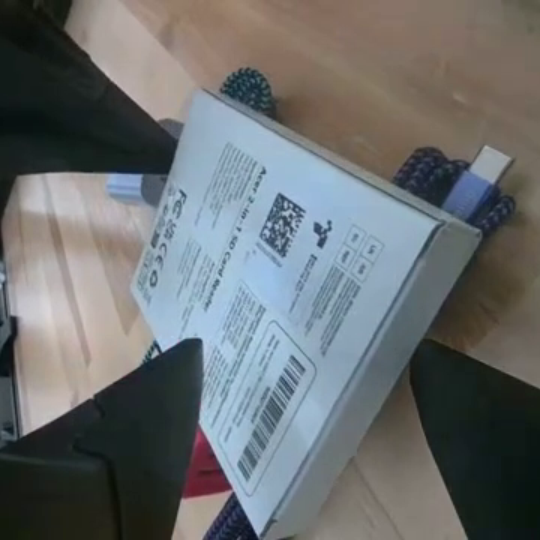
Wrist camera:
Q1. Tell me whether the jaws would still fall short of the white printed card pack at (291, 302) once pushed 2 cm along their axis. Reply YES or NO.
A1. NO

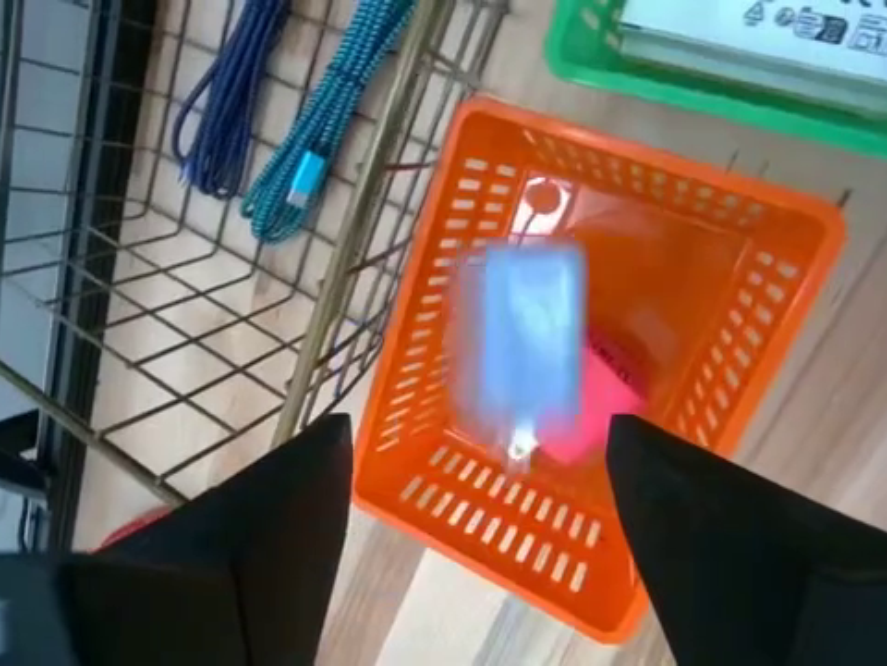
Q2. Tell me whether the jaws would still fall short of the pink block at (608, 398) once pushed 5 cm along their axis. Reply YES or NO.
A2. YES

